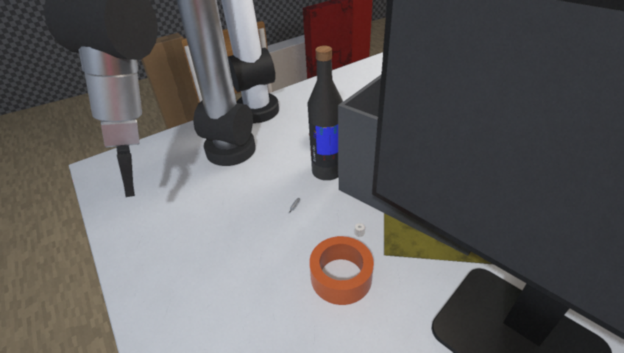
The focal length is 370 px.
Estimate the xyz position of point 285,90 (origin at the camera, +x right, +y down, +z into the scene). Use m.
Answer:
(-0.087, -0.281, 1.210)

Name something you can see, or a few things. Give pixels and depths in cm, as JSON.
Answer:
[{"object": "bottle", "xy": [324, 119], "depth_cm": 76.2}]

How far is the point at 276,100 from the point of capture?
109.5 centimetres

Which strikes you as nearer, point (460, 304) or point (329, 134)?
point (460, 304)

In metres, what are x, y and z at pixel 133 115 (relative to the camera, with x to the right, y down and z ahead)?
(-0.282, -0.096, 0.590)

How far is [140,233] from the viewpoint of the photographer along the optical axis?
781 millimetres

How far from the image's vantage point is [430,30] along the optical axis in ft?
1.362

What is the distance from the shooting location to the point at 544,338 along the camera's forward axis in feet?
1.785

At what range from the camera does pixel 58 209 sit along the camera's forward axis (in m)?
2.163

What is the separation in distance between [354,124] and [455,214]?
259 mm

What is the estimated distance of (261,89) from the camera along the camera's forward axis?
3.404 ft

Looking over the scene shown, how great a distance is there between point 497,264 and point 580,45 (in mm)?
309

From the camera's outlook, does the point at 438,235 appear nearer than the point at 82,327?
Yes

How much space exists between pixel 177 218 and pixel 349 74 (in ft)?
2.499

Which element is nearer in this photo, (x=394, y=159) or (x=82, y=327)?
(x=394, y=159)

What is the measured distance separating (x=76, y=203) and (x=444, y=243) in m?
2.204

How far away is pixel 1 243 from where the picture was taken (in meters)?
1.988

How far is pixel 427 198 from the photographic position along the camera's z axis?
55.3 cm
